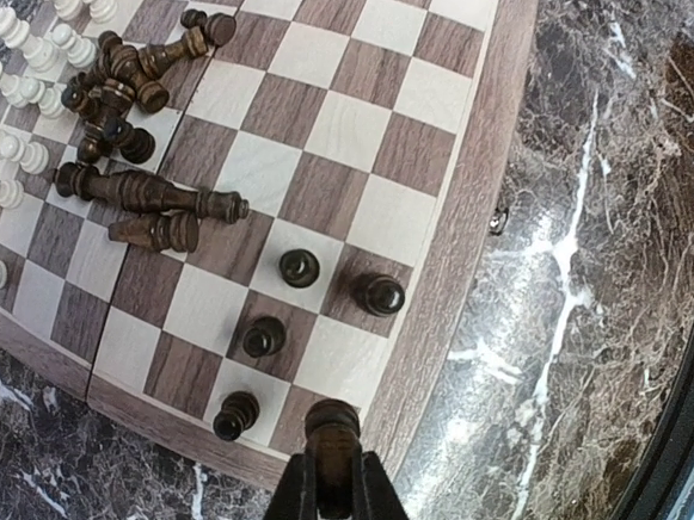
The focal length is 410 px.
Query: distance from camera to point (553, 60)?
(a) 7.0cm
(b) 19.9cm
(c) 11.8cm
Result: (b) 19.9cm
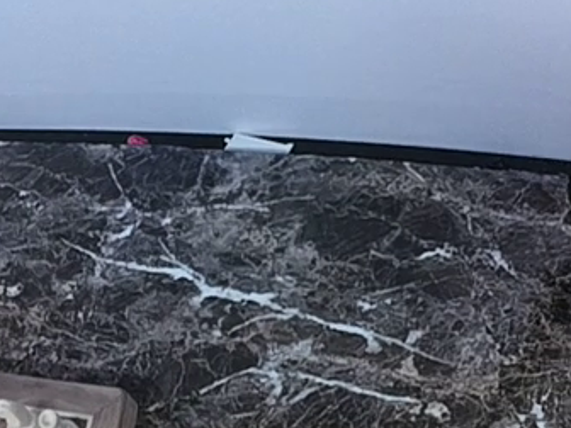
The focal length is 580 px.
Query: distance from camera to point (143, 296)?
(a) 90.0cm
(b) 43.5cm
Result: (b) 43.5cm
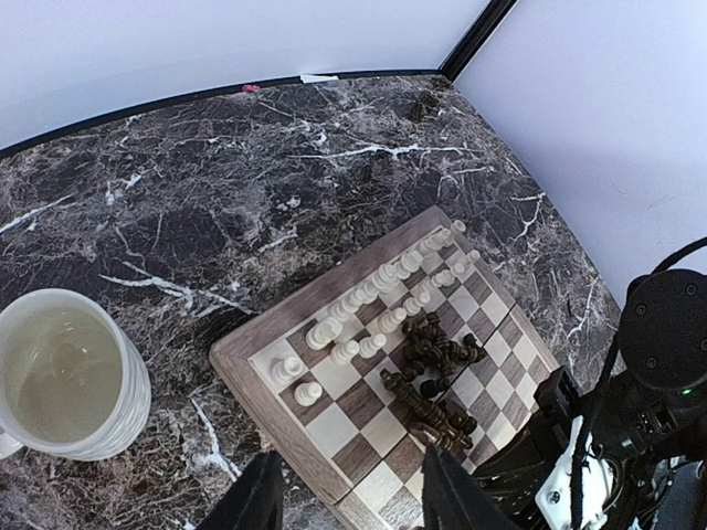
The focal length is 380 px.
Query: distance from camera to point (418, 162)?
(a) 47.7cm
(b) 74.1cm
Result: (a) 47.7cm
